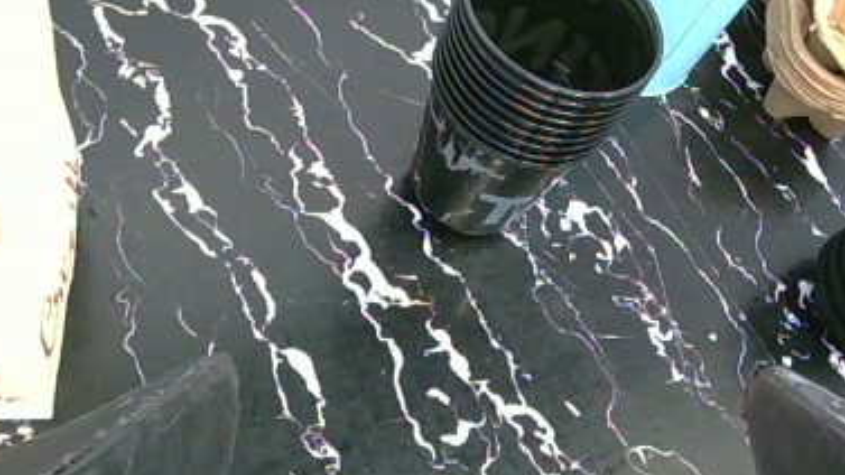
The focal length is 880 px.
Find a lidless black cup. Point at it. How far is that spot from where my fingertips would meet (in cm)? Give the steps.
Where the fingertips would meet: pixel (496, 388), depth: about 14.9 cm
Lidless black cup: pixel (552, 41), depth: about 41.9 cm
Forward = object depth - fingertip depth = 41.9 - 14.9 = 27.0 cm
Right of the fingertips: about 2.3 cm
Down from the fingertips: about -13.1 cm
Total distance = sqrt(forward^2 + right^2 + down^2) = sqrt(27.0^2 + 2.3^2 + (-13.1)^2) = 30.1 cm
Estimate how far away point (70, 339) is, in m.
0.369
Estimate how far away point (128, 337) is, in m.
0.378
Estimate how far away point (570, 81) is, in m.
0.425
